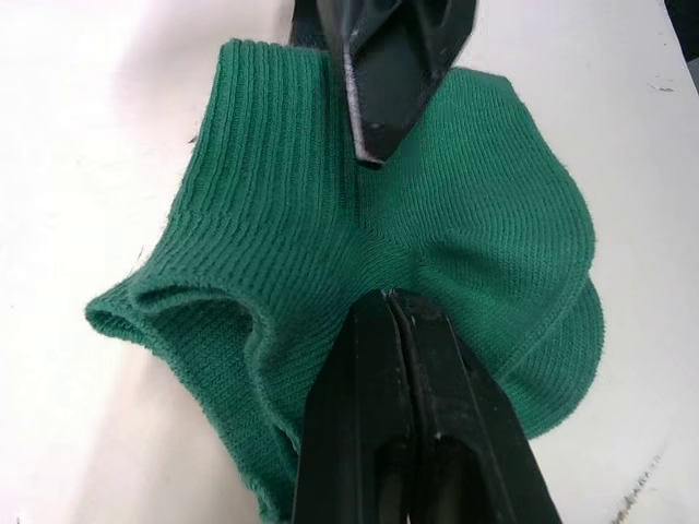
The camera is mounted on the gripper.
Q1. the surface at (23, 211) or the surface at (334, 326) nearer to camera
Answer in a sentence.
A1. The surface at (334, 326) sits closer.

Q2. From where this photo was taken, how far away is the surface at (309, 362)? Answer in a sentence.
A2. The depth is 7.7cm.

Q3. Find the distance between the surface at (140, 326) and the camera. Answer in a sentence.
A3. The camera is 6.9cm from the surface at (140, 326).

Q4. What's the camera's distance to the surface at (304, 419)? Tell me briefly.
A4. Looks like 6.4cm.

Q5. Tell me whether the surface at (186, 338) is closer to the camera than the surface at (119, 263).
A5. yes

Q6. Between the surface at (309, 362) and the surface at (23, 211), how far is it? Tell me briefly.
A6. Somewhere around 10.5cm.

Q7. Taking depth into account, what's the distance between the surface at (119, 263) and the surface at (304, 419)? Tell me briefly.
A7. Best guess: 8.0cm.

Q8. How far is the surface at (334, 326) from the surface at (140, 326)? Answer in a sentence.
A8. I'd say 3.3cm.

